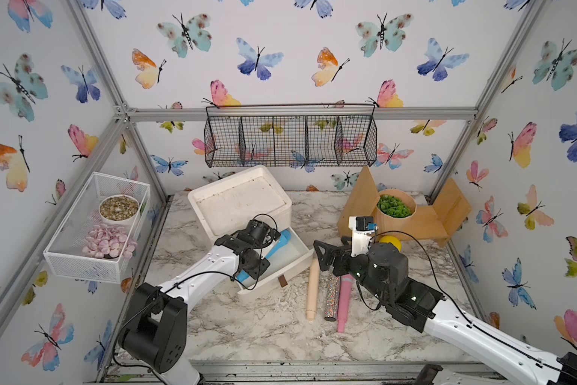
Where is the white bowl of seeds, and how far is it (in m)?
(115, 208), 0.735 m
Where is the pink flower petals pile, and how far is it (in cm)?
(104, 241), 63.7 cm
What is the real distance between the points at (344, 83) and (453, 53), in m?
0.318
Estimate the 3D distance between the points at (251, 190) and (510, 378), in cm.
75.4
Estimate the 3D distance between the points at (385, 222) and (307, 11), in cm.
64.9
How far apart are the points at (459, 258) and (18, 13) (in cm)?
145.8
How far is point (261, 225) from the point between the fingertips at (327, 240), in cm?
17.3
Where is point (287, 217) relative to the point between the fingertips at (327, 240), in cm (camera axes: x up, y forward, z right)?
6.4, 14.9, -10.1
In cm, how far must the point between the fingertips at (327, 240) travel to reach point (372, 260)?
20.4
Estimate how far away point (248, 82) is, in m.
0.901
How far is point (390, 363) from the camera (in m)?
0.824
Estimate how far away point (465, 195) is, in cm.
92.3
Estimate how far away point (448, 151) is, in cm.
109.3
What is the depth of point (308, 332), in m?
0.870
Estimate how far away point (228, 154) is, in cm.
101.1
